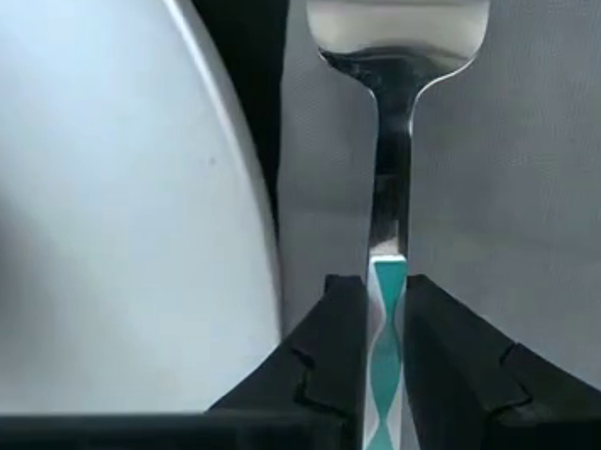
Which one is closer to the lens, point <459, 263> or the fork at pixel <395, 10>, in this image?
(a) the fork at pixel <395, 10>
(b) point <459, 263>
a
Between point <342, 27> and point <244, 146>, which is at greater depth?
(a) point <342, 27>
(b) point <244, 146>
b
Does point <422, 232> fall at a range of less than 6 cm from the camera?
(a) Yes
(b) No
b
